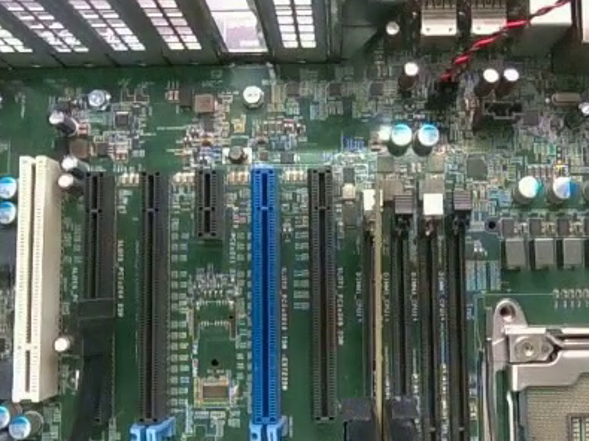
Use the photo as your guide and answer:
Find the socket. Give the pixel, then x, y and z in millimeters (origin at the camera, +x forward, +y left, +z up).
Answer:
(586, 410), at (200, -104, -68)

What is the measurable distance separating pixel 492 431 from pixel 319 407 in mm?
61

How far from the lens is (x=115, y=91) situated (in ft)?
0.753

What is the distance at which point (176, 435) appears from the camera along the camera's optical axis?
0.213 m

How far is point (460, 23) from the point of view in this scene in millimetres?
216

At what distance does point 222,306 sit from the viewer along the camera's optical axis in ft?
0.712

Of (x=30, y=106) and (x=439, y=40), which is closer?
(x=439, y=40)

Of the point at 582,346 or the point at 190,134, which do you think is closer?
the point at 582,346

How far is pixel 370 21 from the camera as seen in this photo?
217mm

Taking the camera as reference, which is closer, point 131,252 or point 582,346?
point 582,346

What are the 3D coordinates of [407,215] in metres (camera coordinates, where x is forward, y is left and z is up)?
(0.197, -0.038, 0.002)

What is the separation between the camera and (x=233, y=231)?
0.220 m

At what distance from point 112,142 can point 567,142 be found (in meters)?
0.171

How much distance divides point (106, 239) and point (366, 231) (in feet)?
0.311

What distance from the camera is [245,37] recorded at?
206 mm

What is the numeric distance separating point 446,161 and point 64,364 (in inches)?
6.27

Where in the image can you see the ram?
(379, 319)

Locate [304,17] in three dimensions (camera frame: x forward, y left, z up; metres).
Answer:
(0.190, -0.004, 0.065)

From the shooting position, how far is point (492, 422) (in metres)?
0.198
